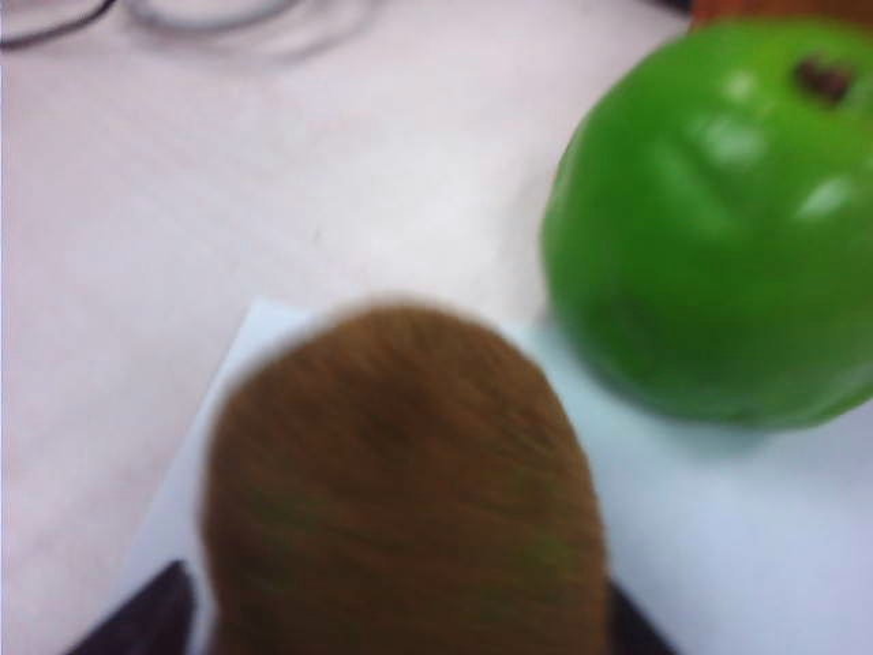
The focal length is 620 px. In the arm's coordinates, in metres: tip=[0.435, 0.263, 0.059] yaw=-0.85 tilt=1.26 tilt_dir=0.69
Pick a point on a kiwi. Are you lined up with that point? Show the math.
Kiwi: pixel (403, 485)
Where the gripper would land, going straight down: (386, 567)
Gap right in the image ≈ 0.002 m
Gap up in the image ≈ 0.006 m
Image right, in the arm's axes = (cos(yaw), sin(yaw)) = (cos(-0.85), sin(-0.85)) = (0.660, -0.751)
Image up, in the arm's axes = (-sin(yaw), cos(yaw)) = (0.751, 0.660)
Move = gap right * image right + gap up * image up = 0.002 * (0.660, -0.751) + 0.006 * (0.751, 0.660) = (0.006, 0.002) m
New position = tip + move = (0.435, 0.263) + (0.006, 0.002) = (0.441, 0.265) m
Distance to move = sqrt(0.006^2 + 0.002^2) = 0.006 m
Lined up (within 0.02 m)? 0.006 < 0.02, so yes
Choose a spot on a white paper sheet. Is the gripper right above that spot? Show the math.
White paper sheet: pixel (737, 546)
Where the gripper would land, going straight down: (386, 567)
Gap right in the image ≈ 0.065 m
Gap up in the image ≈ 0.012 m
Image right, in the arm's axes = (cos(yaw), sin(yaw)) = (cos(-0.85), sin(-0.85)) = (0.660, -0.751)
Image up, in the arm's axes = (-sin(yaw), cos(yaw)) = (0.751, 0.660)
Move = gap right * image right + gap up * image up = 0.065 * (0.660, -0.751) + 0.012 * (0.751, 0.660) = (0.052, -0.041) m
New position = tip + move = (0.435, 0.263) + (0.052, -0.041) = (0.487, 0.222) m
Distance to move = sqrt(0.052^2 + (-0.041)^2) = 0.066 m
Lined up (within 0.02 m)? 0.066 >= 0.02, so no
